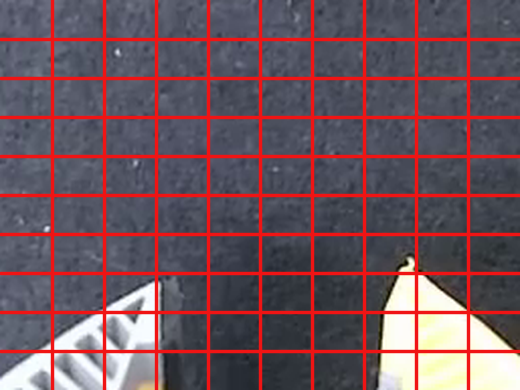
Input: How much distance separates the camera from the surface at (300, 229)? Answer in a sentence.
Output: The depth at the surface at (300, 229) is 146 mm.
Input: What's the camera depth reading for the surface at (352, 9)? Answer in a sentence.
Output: The z-distance from the camera to the surface at (352, 9) is 148 mm.
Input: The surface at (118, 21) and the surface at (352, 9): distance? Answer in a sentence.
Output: The distance of the surface at (118, 21) from the surface at (352, 9) is about 38 mm.
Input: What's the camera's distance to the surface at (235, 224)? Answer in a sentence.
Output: The range from the camera to the surface at (235, 224) is 146 mm.
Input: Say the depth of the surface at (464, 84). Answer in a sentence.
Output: The image puts the surface at (464, 84) at a depth of 146 mm.
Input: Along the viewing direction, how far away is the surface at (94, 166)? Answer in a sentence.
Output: The surface at (94, 166) appears at a camera distance of 148 mm.
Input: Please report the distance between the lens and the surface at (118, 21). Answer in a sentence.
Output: Looking through the camera, the surface at (118, 21) is about 149 mm away.
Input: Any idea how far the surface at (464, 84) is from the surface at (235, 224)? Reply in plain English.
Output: Straight-line distance, the surface at (464, 84) to the surface at (235, 224): 43 mm.
